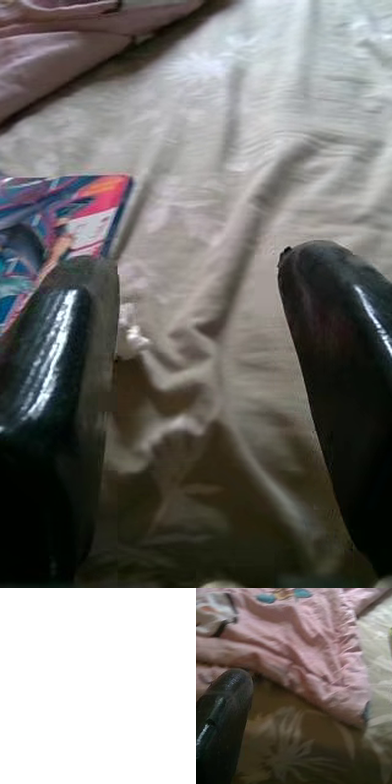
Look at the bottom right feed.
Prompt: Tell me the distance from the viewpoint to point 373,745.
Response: ~353 millimeters.

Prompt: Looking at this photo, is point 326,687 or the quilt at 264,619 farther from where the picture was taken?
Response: The quilt at 264,619.

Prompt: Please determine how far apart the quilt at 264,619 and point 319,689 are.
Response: ~184 millimeters.

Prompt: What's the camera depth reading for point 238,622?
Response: ~418 millimeters.

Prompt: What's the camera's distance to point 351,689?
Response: ~367 millimeters.

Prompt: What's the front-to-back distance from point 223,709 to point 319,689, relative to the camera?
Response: ~295 millimeters.

